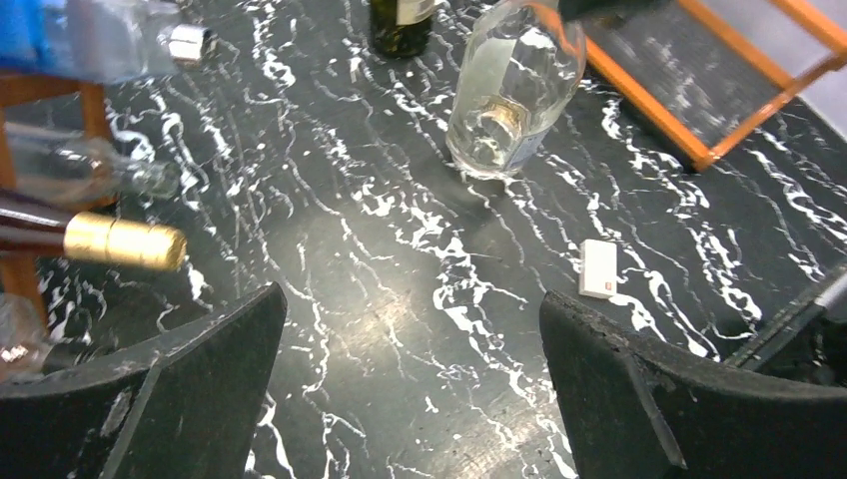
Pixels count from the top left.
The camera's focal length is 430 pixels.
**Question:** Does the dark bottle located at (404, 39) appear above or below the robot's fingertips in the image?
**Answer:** Above.

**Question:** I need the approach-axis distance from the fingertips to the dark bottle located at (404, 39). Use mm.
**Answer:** 406

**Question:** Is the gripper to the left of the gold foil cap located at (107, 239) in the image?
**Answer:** No.

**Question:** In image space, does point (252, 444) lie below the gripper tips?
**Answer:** Yes.

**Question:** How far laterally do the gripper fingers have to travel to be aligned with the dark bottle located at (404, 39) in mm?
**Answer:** left: 11

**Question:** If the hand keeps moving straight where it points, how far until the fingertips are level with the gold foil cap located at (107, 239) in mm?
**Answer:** 92

